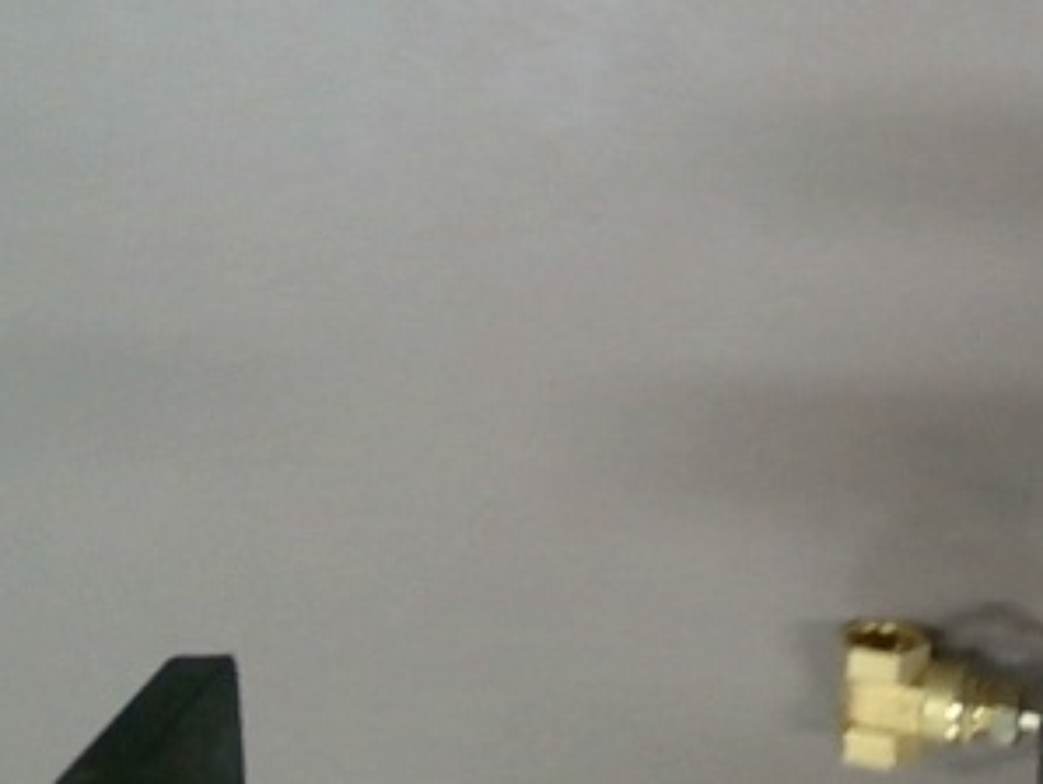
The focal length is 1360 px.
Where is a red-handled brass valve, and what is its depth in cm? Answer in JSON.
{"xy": [925, 694], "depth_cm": 37.2}
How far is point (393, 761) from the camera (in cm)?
41.2
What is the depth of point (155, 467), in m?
0.408
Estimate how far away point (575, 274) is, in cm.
39.2
